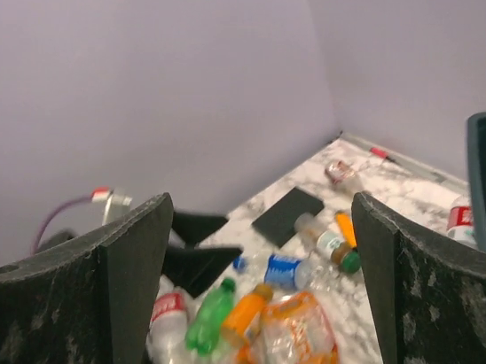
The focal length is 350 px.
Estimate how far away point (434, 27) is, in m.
0.668
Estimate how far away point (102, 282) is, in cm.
8.8
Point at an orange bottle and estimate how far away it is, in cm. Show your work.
Location: (239, 328)
Endpoints: (229, 343), (271, 287)
Apparent span = √((271 - 229)² + (343 - 287)²) = 70 px
True span ≈ 12.6 cm
Depth = focal length · true span / apparent span = 350 · 12.6 / 70 = 63.0 cm
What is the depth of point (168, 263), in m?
0.408
